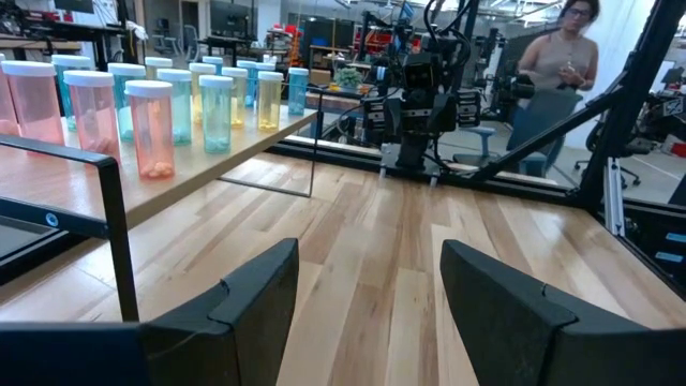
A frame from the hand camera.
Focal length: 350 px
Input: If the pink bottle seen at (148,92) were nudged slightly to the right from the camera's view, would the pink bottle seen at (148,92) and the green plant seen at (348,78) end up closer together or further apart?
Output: Closer together
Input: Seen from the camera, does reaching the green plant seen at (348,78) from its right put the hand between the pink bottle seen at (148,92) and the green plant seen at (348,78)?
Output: No
